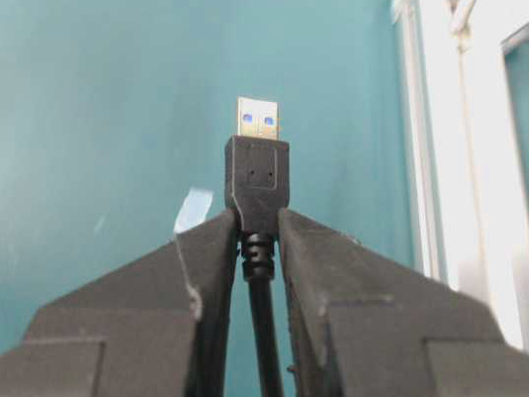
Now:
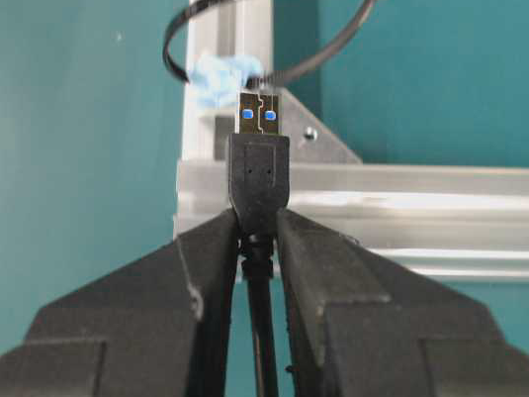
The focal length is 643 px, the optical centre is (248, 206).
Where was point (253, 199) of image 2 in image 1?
moved
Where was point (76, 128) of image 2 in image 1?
out of view
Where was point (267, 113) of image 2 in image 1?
moved
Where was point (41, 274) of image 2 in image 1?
out of view
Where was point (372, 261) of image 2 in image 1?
on the gripper
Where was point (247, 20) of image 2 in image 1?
out of view
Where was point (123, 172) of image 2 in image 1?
out of view
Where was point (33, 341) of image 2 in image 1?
on the gripper
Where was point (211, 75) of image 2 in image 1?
out of view
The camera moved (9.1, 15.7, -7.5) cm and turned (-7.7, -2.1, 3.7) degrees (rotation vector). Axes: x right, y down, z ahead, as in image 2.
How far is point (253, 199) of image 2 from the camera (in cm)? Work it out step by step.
In image 1: it moved, so can't triangulate
Estimated depth: about 16.3 cm
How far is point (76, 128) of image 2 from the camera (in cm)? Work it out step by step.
In image 1: out of view, so can't triangulate
Estimated depth: about 23.7 cm
